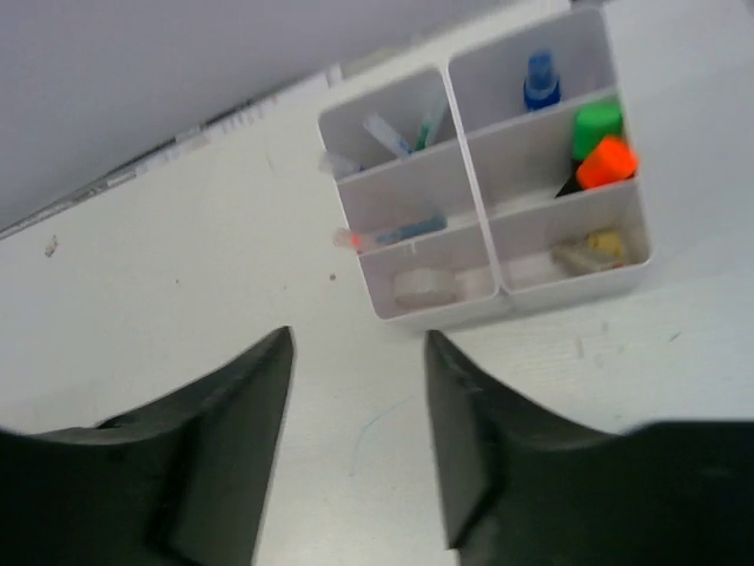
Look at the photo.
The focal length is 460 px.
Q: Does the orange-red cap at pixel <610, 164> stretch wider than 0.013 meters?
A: yes
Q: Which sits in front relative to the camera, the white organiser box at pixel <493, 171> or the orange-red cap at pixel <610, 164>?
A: The closer one is the orange-red cap.
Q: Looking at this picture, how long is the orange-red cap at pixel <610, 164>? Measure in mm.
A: My estimate is 35 millimeters.
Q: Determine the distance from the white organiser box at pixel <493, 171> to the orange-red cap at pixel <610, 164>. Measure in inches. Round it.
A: approx 4 inches
